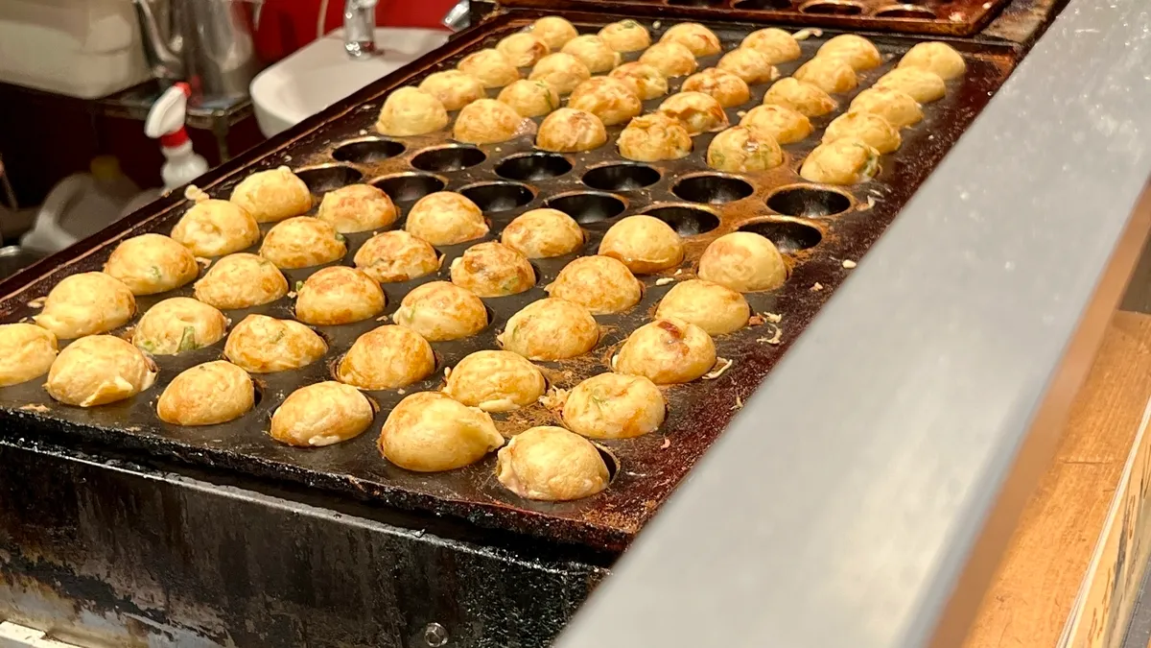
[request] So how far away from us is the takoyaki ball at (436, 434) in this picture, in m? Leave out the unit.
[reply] 0.662
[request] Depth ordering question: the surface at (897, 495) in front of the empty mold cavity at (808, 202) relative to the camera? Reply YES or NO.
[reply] YES
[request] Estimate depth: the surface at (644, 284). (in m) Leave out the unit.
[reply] 0.780
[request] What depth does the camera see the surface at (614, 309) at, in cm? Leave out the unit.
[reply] 76.0
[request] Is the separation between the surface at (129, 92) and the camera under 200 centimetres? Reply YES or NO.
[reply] YES
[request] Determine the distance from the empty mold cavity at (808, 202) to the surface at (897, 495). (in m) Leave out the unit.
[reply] 0.393
